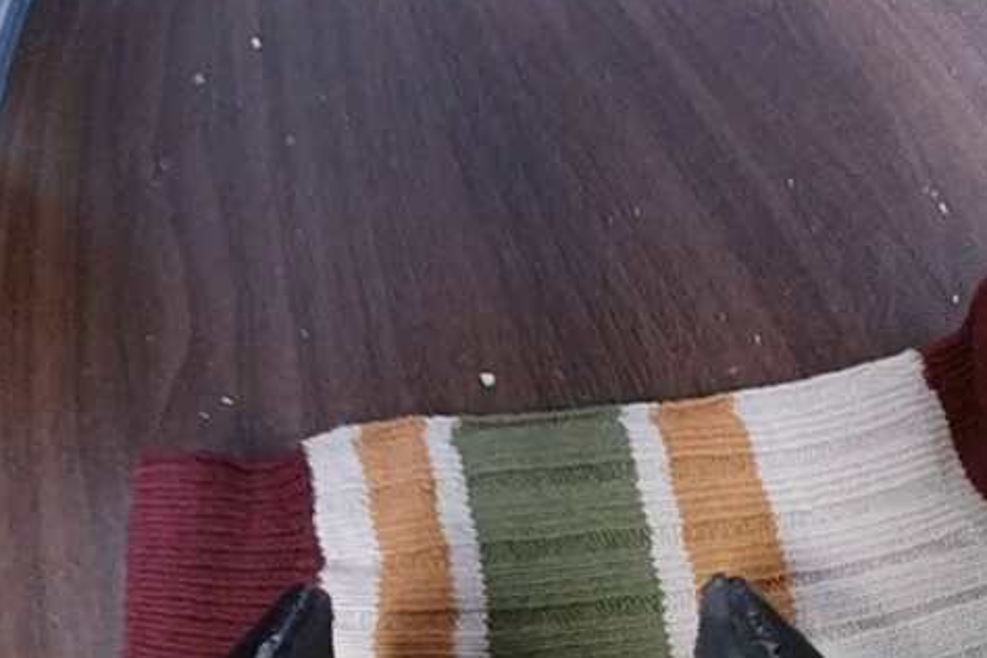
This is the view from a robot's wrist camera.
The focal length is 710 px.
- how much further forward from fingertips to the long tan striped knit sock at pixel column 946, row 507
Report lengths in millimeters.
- About 15 millimeters.
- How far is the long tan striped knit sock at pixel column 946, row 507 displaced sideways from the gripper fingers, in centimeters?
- 7.8 centimeters to the right.
